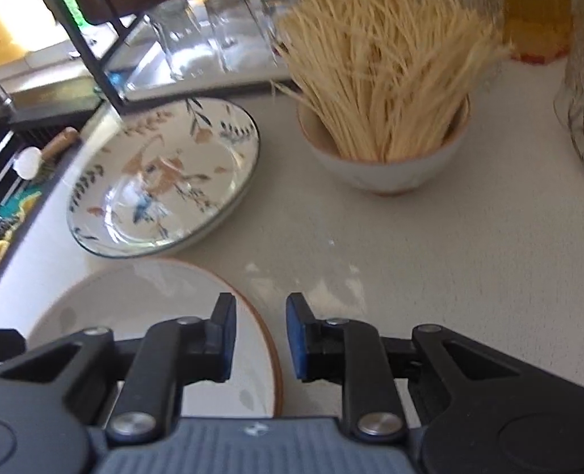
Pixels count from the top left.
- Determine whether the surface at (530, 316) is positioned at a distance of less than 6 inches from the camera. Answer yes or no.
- No.
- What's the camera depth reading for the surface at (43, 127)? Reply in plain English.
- I'd say 22.0 inches.
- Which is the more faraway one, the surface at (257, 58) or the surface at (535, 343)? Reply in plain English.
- The surface at (257, 58) is the farther one.
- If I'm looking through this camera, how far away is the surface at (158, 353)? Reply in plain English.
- The depth is 3.1 inches.
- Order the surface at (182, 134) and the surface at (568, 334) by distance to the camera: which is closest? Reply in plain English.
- Pretty sure it's the surface at (568, 334).
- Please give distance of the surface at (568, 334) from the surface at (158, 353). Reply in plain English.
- Estimated: 9.5 inches.
